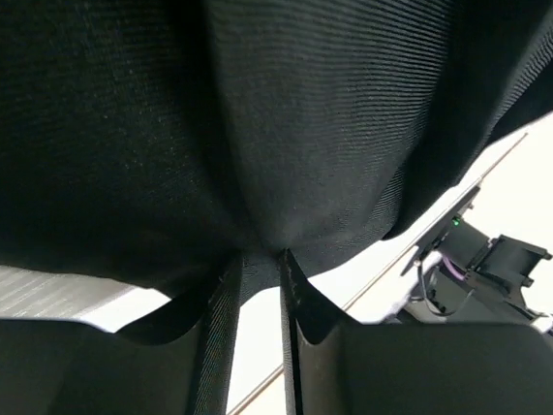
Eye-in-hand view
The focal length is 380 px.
<question>Now determine: point column 138, row 161 or point column 380, row 341, which is farther from the camera?</question>
<answer>When point column 138, row 161 and point column 380, row 341 are compared by camera distance, the farther is point column 138, row 161.</answer>
<question>which is deeper point column 318, row 113 or point column 376, row 349</question>
<answer>Of the two, point column 318, row 113 and point column 376, row 349, the farther is point column 318, row 113.</answer>
<question>Give the depth of point column 257, row 103 relative to the camera. Give it in centimeters.</question>
<answer>Seen from the camera, point column 257, row 103 lies at a depth of 9.3 centimetres.</answer>
<question>Which lies at the greater depth: point column 372, row 319 or point column 336, row 93?</question>
<answer>Seen from the camera, of point column 372, row 319 and point column 336, row 93 the further one is point column 372, row 319.</answer>
<question>How far apart are point column 138, row 161 and point column 372, row 319 in real space, point to point, in centimeters?</question>
<answer>A string stretched from point column 138, row 161 to point column 372, row 319 would measure 57.9 centimetres.</answer>
<question>Tell me how far it is between point column 257, row 103 and point column 318, row 113. Give it in centimeters.</question>
<answer>The Euclidean distance from point column 257, row 103 to point column 318, row 113 measures 2.2 centimetres.</answer>
